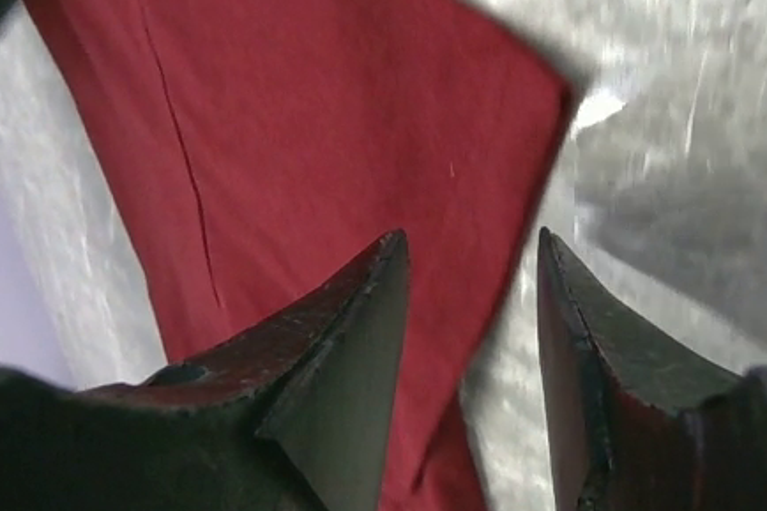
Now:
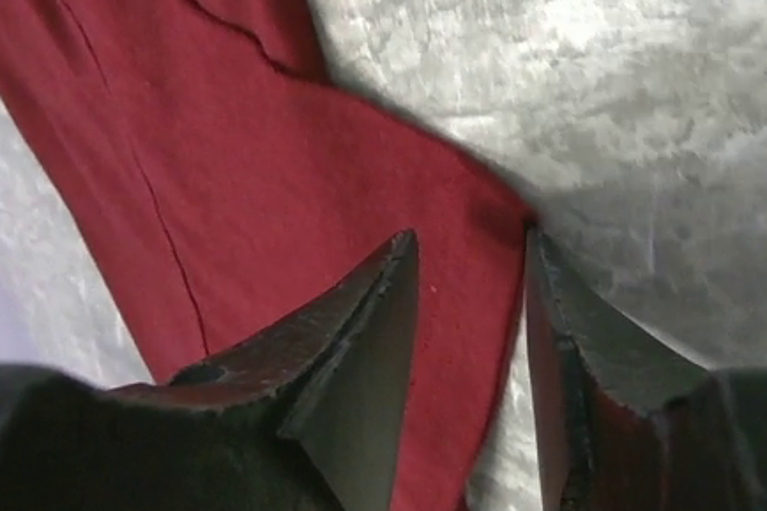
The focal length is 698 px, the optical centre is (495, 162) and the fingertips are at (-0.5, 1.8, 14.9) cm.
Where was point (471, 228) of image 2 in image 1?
[501, 106]
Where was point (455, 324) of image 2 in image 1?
[471, 209]
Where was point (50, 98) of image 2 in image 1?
out of view
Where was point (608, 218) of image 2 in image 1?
[649, 92]
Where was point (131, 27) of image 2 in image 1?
out of view
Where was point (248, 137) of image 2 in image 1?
[271, 7]
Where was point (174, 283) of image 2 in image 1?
[176, 170]
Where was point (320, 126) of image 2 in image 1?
out of view
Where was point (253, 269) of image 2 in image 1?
[262, 151]
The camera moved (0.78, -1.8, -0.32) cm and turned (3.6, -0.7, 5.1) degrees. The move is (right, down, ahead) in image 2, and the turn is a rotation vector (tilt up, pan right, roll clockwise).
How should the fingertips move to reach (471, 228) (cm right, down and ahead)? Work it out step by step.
Same point in image 1: (501, 106)
Lens distortion: small
With the camera's turn undone = (501, 106) rotated by (-3.6, 0.7, -5.1) degrees = (506, 149)
Shift in y = 149 − 228 = -79 px
Pixels from centre = 149 − 162 = -13 px
Depth = (focal length × move down − pixels from centre × move ahead) / shift = (698 × (-1.8) − (-13) × (-0.32)) / (-79) = (-1256.4 − 4.16) / (-79) = -1260.56 / (-79) = 16.0 cm
Right of the camera = (x − centre x) × depth / focal length = (471 − 495) × 16.0 / 698 = -0.6 cm
Down from the camera = (y − centre y) × depth / focal length = (228 − 162) × 16.0 / 698 = 1.5 cm
From the fingertips = (right, down, depth) − fingertips = (-0.6, 1.5, 16.0) − (-0.5, 1.8, 14.9) = (-0.1, -0.3, 1.1) cm
Between the fingers? maybe
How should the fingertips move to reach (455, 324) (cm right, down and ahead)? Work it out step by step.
Same point in image 1: (471, 209)
Lens distortion: small
With the camera's turn undone = (471, 209) rotated by (-3.6, 0.7, -5.1) degrees = (486, 255)
Shift in y = 255 − 324 = -69 px
Pixels from centre = 255 − 162 = 93 px
Depth = (focal length × move down − pixels from centre × move ahead) / shift = (698 × (-1.8) − 93 × (-0.32)) / (-69) = (-1256.4 − (-29.76)) / (-69) = -1226.64 / (-69) = 17.8 cm
Right of the camera = (x − centre x) × depth / focal length = (455 − 495) × 17.8 / 698 = -1.0 cm
Down from the camera = (y − centre y) × depth / focal length = (324 − 162) × 17.8 / 698 = 4.1 cm
From the fingertips = (right, down, depth) − fingertips = (-1.0, 4.1, 17.8) − (-0.5, 1.8, 14.9) = (-0.5, 2.3, 2.9) cm
Between the fingers? no
